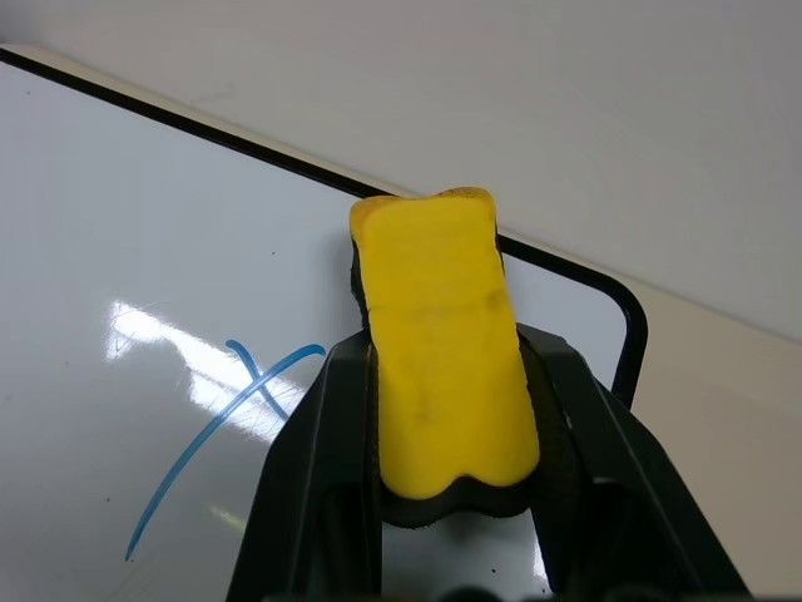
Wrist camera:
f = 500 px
Splitting the image with a vertical line between the cross and the eraser, is the eraser in the right or left part?
A: left
B: right
Answer: B
To set a cup at the far right of the pair in the image, next to which object should it go, the cross or the eraser?
A: the cross
B: the eraser
Answer: B
